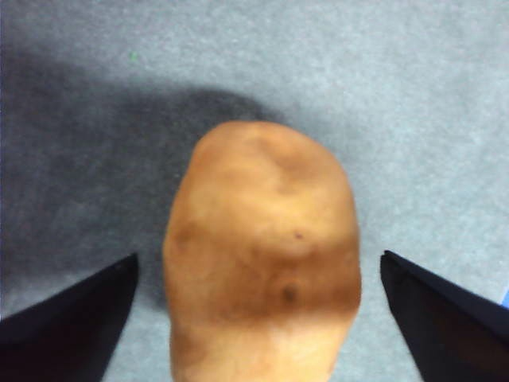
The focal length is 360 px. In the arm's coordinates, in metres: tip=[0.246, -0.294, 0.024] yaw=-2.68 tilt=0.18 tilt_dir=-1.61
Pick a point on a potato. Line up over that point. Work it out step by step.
Potato: pixel (262, 255)
Spot straight below the gripper: (260, 264)
Offset right in the picture: about -0.003 m
Offset up in the picture: about 0.019 m
Picture right, in the arm's axes = (cos(yaw), sin(yaw)) = (cos(-2.68), sin(-2.68)) = (-0.895, -0.445)
Picture up, in the arm's axes = (-sin(yaw), cos(yaw)) = (0.445, -0.895)
Move = offset right * picture right + offset up * picture up = -0.003 * (-0.895, -0.445) + 0.019 * (0.445, -0.895) = (0.011, -0.016) m
Target = tip + move = (0.246, -0.294) + (0.011, -0.016) = (0.257, -0.310) m
Distance to move = sqrt(0.011^2 + (-0.016)^2) = 0.019 m
Lined up before the move (within 0.02 m)? 0.019 < 0.02, so yes
